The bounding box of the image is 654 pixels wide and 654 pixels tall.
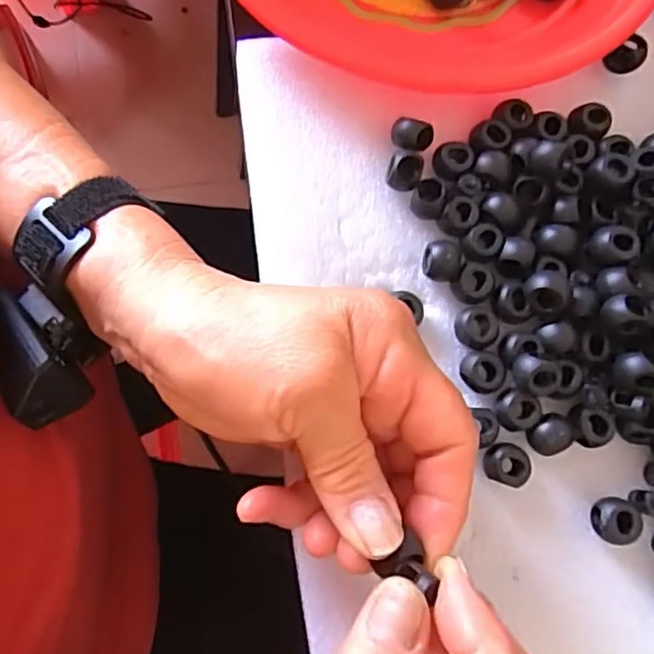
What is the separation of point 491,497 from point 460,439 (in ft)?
0.234

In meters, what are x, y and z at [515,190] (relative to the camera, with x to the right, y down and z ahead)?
(0.078, -0.060, 0.282)

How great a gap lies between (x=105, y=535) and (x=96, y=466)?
0.038 metres

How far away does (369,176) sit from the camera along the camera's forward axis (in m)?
0.284

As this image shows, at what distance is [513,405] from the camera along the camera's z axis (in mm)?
275

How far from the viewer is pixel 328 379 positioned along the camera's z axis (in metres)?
0.196

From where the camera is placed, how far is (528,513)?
0.278 metres

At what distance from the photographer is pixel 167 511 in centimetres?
47.1

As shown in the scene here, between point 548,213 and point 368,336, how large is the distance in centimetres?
12.7

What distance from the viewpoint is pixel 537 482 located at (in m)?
0.278

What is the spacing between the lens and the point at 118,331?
231 millimetres

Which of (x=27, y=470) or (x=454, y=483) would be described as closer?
(x=454, y=483)

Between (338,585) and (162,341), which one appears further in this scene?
(338,585)

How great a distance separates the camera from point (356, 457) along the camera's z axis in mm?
209

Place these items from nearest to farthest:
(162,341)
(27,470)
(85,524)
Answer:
(162,341)
(27,470)
(85,524)

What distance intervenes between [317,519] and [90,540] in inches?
5.77

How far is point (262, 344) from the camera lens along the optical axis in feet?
0.657

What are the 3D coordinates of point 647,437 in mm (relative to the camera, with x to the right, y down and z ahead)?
(124, 42, 278)

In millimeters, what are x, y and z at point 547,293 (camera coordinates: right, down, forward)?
(86, -15, 270)

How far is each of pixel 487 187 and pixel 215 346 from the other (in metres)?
0.151

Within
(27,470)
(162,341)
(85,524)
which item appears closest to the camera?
(162,341)

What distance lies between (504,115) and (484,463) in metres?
0.152

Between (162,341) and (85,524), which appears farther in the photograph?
(85,524)
